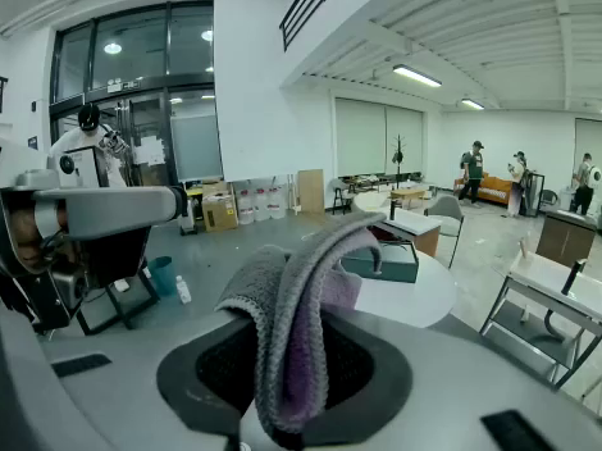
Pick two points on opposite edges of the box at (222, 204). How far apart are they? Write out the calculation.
Actual size ≈ 48.1 cm
Edge pixels: (203, 208), (234, 203)
Size in pixels = √((234 − 203)² + (208 − 203)²) = 31 px
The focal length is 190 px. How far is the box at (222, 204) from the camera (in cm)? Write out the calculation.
Distance from the camera = focal length × actual size / size in pixels = 190 × 48.1 / 31 = 294.8 cm
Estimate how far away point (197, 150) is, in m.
3.37
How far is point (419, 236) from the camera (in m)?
1.31
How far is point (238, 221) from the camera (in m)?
3.14
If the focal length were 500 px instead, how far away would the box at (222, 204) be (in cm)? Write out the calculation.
Distance from the camera = focal length × actual size / size in pixels = 500 × 48.1 / 31 = 775.8 cm
